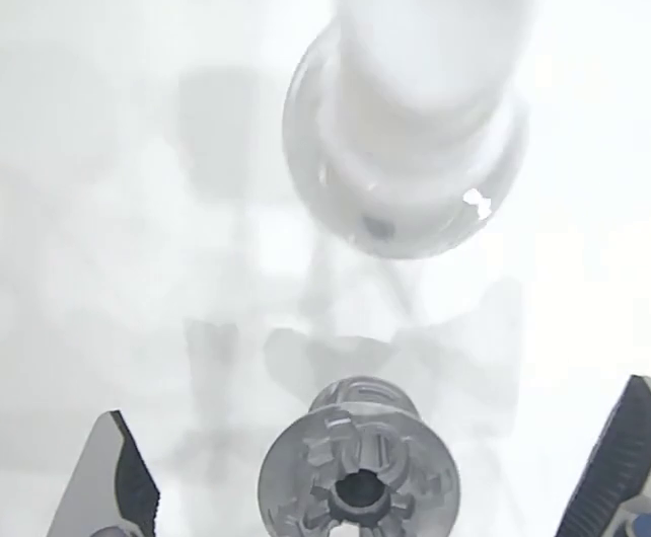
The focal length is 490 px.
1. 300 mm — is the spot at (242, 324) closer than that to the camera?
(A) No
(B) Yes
B
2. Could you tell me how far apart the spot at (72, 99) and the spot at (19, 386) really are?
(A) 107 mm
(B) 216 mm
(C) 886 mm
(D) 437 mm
A
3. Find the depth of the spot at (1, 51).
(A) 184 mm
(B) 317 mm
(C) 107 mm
A
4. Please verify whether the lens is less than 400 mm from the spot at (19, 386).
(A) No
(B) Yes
B
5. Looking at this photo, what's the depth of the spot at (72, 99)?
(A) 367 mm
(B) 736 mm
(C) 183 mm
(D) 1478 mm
C
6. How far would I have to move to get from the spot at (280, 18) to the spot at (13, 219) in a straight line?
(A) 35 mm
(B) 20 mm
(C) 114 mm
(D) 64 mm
C
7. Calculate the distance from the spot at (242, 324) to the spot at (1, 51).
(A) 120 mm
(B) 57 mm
A
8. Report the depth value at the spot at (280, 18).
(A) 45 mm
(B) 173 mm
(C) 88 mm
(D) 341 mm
B
